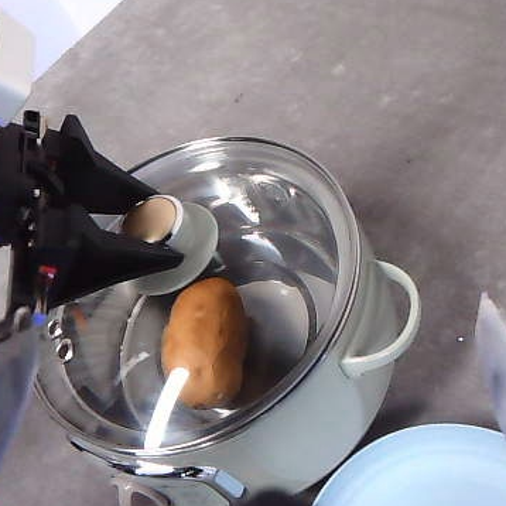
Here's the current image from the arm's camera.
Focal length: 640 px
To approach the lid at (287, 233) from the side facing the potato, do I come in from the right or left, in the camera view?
left
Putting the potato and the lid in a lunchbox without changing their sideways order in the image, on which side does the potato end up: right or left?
left
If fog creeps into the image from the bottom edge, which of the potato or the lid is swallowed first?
the potato
